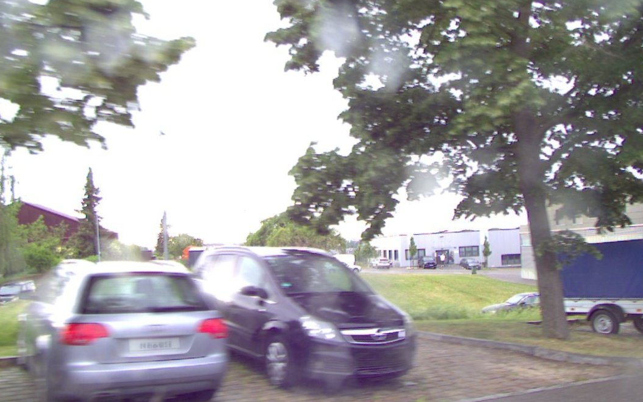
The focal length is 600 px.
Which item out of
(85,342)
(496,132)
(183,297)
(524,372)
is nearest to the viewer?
(85,342)

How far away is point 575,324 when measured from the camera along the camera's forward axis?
12078 millimetres

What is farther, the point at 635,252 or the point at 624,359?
the point at 635,252

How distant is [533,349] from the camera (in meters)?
9.40

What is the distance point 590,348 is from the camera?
29.6 feet

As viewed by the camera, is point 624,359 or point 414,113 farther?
point 414,113

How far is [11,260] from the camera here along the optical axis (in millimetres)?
48103

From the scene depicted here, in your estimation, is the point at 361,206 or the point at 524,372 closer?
the point at 524,372

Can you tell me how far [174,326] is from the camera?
5.24m

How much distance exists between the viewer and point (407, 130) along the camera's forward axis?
12.4 metres

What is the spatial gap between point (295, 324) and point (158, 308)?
1795 mm

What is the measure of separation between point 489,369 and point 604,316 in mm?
5194

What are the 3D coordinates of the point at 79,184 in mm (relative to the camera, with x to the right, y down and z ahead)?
(-29519, -1919, 71814)

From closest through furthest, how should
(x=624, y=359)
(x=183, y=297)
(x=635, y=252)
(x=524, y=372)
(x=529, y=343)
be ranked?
(x=183, y=297), (x=524, y=372), (x=624, y=359), (x=529, y=343), (x=635, y=252)

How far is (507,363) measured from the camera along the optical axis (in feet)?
26.8

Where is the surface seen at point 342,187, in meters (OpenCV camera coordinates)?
(0.39, -0.24, 11.61)

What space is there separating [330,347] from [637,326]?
8938 mm

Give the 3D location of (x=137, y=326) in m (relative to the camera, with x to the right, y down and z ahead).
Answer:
(-1.61, 1.05, 5.09)

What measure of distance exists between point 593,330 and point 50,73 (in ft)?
34.3

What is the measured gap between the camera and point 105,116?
591 centimetres

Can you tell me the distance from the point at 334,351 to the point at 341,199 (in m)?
4.75

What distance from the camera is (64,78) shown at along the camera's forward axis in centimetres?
459

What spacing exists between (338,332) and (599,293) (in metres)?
7.73
